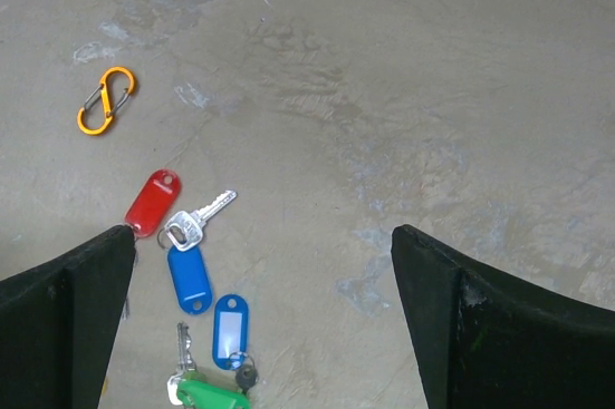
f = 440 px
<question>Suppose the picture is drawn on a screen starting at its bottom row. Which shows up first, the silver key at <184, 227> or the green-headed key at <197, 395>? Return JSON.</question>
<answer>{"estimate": "the green-headed key"}</answer>
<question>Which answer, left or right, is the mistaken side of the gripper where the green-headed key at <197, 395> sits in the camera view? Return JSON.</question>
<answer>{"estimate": "right"}</answer>
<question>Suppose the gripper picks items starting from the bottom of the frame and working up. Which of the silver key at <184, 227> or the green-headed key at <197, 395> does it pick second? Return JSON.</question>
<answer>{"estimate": "the silver key"}</answer>
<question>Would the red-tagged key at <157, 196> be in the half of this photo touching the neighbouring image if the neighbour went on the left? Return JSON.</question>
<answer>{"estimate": "yes"}</answer>
